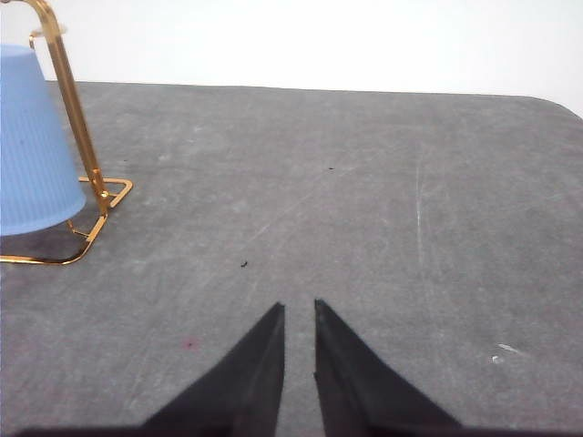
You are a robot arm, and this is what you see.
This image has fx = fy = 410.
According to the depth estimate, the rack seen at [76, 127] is 31.1 centimetres from the camera.
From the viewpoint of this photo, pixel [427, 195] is 40.9 centimetres away.
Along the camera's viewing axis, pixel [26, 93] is 25.3 centimetres out.
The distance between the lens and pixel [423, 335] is 26.4 centimetres.
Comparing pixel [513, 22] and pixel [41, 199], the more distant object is pixel [513, 22].
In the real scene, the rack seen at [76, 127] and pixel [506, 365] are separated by 33.5 centimetres, point to point.
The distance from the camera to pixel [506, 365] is 24.7 centimetres.
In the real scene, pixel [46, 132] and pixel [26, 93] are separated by 2.7 centimetres, point to point.
